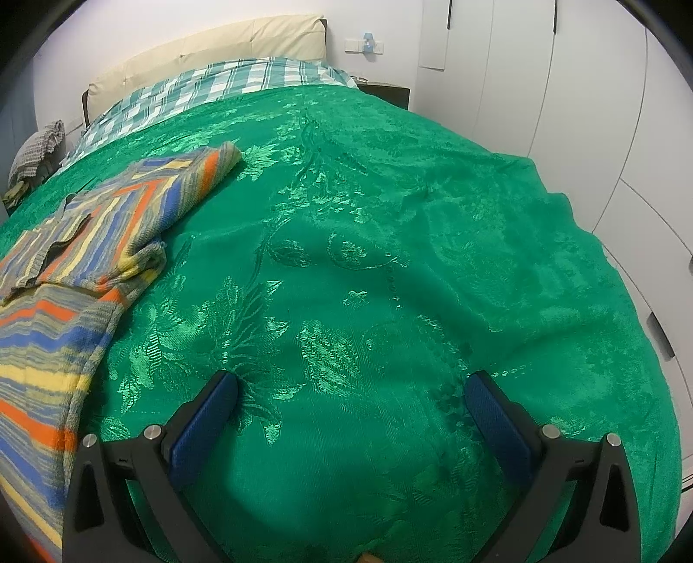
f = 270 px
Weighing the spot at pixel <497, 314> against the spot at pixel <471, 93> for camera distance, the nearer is the spot at pixel <497, 314>.
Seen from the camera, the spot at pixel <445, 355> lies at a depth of nine centimetres.
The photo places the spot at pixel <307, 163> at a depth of seventeen centimetres.
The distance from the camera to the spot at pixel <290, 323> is nine centimetres.
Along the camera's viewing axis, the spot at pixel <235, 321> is nine centimetres out.
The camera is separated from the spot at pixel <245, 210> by thirteen centimetres.
